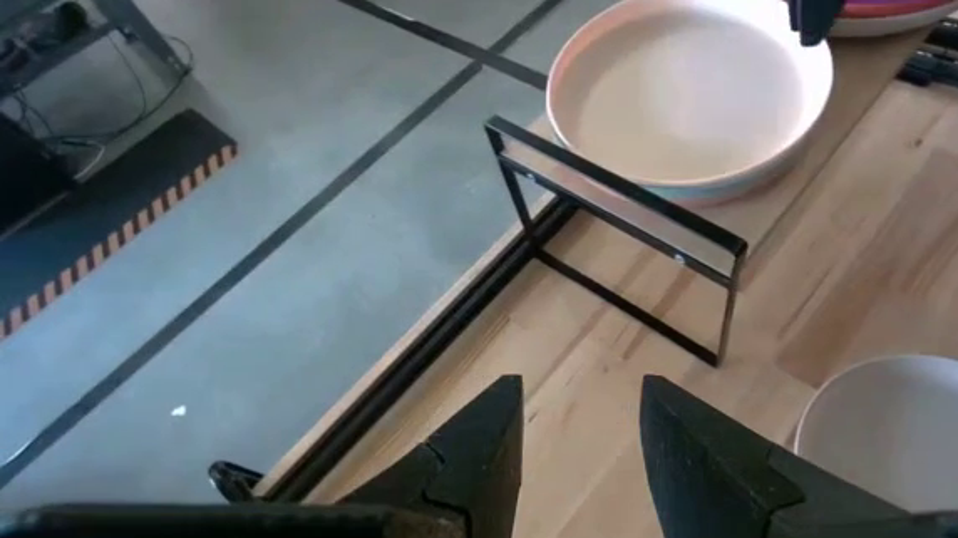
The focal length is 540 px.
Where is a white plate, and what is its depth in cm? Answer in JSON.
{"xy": [690, 86], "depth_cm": 39.5}
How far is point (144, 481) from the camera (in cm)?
148.8
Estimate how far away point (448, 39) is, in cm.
230.3
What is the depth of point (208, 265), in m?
1.87
